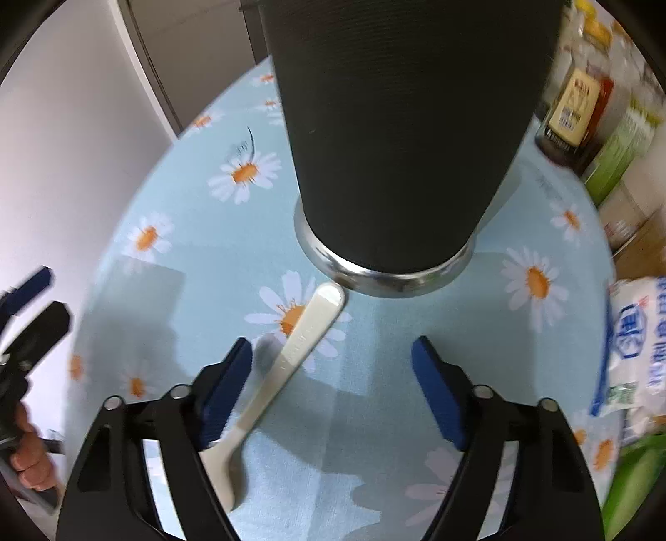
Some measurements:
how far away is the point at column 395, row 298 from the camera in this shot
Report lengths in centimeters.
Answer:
About 13.3 cm.
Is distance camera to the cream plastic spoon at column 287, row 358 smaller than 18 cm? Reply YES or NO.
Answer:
YES.
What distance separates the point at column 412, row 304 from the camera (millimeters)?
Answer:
About 131 mm.
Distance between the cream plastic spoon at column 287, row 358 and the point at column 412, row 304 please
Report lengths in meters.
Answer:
About 0.070 m.
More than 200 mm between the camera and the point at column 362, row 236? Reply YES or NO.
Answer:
NO.
